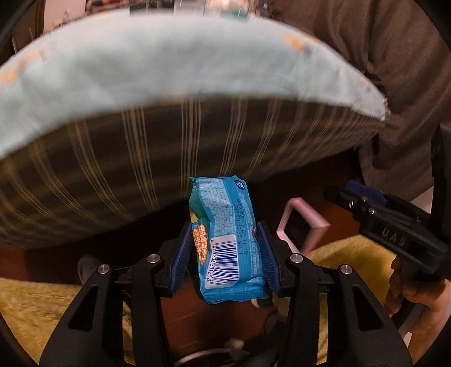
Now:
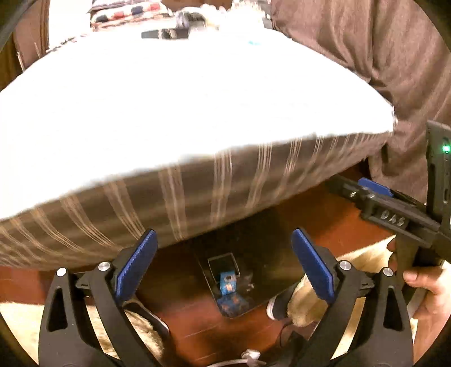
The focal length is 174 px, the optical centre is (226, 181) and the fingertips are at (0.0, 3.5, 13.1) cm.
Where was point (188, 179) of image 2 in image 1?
[152, 124]
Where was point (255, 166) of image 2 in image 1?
[228, 119]
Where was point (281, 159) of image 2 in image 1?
[258, 117]
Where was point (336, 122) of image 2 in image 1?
[322, 91]
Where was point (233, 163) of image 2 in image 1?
[203, 111]
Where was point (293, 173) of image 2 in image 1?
[273, 138]
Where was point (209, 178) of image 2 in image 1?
[175, 126]
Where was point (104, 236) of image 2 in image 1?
[71, 197]
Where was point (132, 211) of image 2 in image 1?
[95, 163]
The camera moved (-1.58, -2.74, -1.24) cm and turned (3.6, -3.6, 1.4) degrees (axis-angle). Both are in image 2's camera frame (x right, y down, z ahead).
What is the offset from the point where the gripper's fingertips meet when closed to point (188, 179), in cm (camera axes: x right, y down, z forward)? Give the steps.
In image 1: (152, 124)
Lens distortion: too large to triangulate
Depth by eye ≈ 12.1 cm
Right of the camera = (x - centre x) × depth / focal length = (188 - 226) × 12.1 / 174 = -2.6 cm
Down from the camera = (y - centre y) × depth / focal length = (179 - 181) × 12.1 / 174 = -0.1 cm
From the fingertips = (right, down, depth) - fingertips = (-2.6, -0.1, 12.1) - (0.0, 3.5, 13.1) = (-2.6, -3.6, -1.0) cm
Between the fingers? no
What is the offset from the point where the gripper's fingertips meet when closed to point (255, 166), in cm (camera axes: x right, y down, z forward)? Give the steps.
In image 1: (228, 119)
Lens distortion: small
With the camera's turn undone = (228, 119) rotated by (-3.6, 3.6, -1.4) degrees = (237, 131)
Disparity in y = 131 - 166 = -35 px
Pixels from centre = 131 - 181 = -50 px
Depth = (focal length × move down - pixels from centre × move ahead) / disparity = (174 × (-2.74) - (-50) × (-1.24)) / (-35) = (-476.76 - 62) / (-35) = -538.76 / (-35) = 15.4 cm
Right of the camera ≈ 2.7 cm
Down from the camera ≈ -1.4 cm
From the fingertips = (right, down, depth) - fingertips = (2.7, -1.4, 15.4) - (0.0, 3.5, 13.1) = (2.7, -4.9, 2.3) cm
Between the fingers? no
